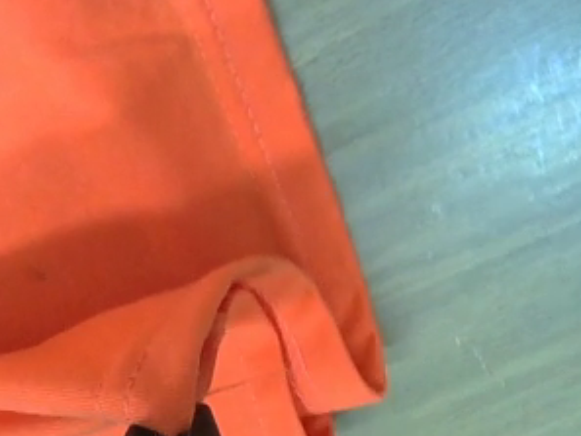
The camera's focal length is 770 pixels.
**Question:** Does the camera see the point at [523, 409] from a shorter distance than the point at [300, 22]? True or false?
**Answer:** False

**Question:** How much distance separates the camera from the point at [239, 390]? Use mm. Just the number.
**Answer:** 214

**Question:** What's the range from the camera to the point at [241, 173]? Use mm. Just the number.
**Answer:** 196

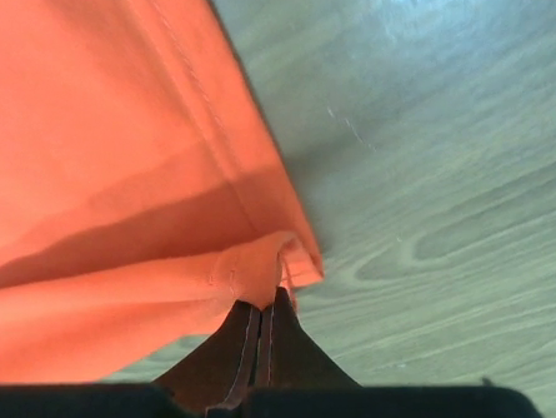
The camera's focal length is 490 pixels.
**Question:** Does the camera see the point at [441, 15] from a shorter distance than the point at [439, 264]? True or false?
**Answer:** True

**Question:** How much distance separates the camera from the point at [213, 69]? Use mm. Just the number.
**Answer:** 140

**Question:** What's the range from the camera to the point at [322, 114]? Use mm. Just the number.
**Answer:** 150

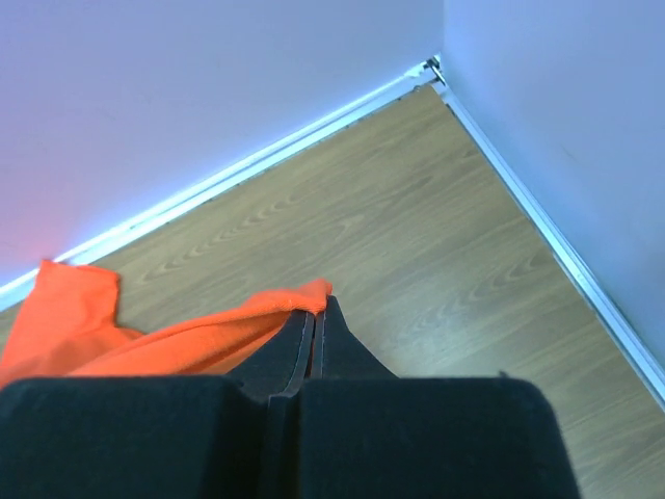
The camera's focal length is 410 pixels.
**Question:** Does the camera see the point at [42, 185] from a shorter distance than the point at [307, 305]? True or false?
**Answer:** False

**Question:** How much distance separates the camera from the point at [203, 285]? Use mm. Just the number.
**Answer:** 566

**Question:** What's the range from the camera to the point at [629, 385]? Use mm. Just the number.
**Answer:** 441

